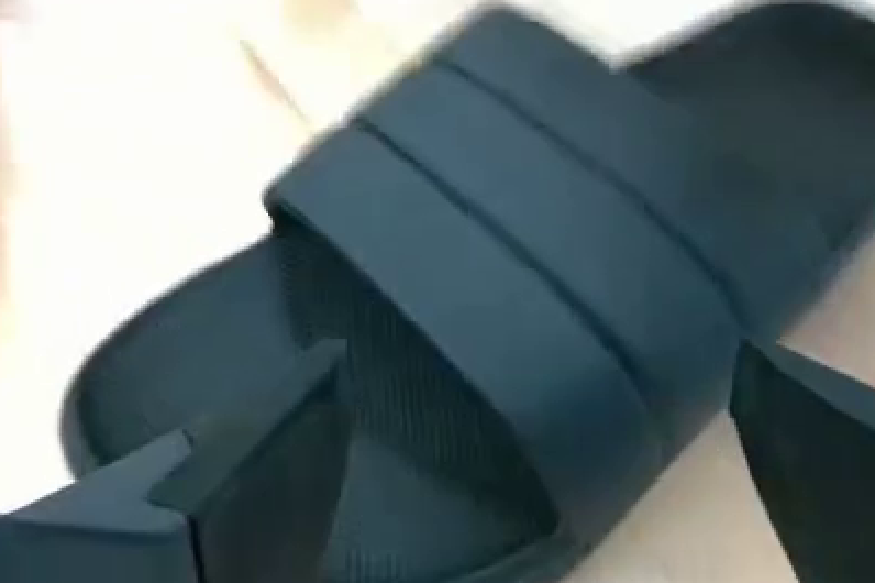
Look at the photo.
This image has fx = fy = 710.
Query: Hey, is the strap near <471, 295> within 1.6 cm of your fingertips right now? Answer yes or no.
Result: no
